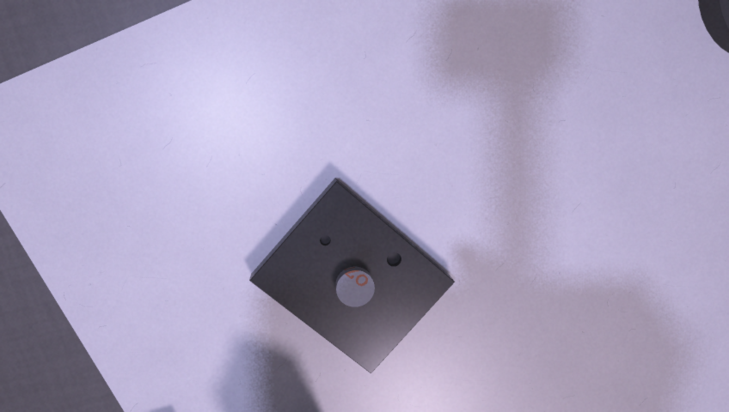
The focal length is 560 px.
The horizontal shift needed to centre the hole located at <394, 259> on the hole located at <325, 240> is 1.7 inches.
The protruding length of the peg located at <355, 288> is 0.3 inches.
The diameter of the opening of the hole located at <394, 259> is 0.3 inches.
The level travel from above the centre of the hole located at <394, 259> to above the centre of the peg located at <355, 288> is 1.1 inches.
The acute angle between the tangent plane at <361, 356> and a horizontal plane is 0 deg.
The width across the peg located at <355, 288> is 0.9 inches.
